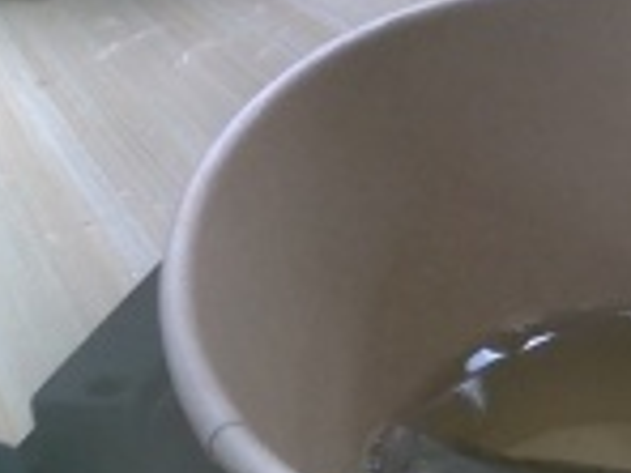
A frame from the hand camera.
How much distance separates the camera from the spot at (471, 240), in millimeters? about 111 millimeters
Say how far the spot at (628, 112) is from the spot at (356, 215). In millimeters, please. about 33 millimeters
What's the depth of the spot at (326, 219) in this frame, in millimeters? about 92 millimeters
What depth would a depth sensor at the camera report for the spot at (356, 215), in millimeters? about 95 millimeters
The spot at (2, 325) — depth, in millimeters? about 208 millimeters
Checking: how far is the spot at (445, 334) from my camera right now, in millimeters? about 119 millimeters
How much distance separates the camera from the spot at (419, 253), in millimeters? about 107 millimeters
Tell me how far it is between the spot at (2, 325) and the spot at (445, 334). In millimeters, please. about 119 millimeters
